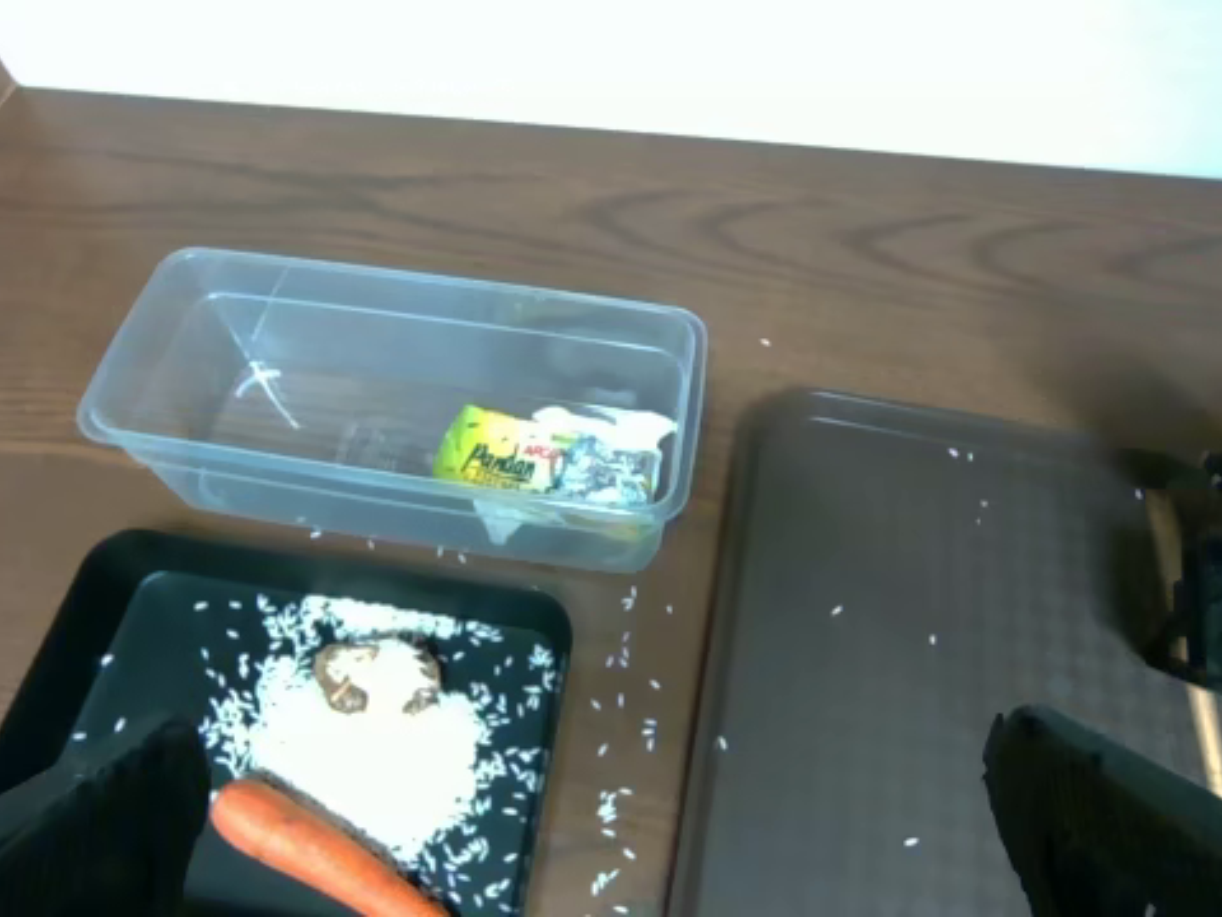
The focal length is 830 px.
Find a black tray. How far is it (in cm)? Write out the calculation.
Location: (836, 813)
Opposite edges: (709, 647), (1190, 718)
Size in pixels = √((1190 - 709)² + (718 - 647)²) = 486 px
Real size ≈ 26.2 cm
Distance = focal length × real size / size in pixels = 830 × 26.2 / 486 = 44.7 cm
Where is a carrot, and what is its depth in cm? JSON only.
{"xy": [271, 829], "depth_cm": 39.3}
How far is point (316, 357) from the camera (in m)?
0.541
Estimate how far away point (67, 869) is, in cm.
7.1
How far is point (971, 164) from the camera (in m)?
0.662
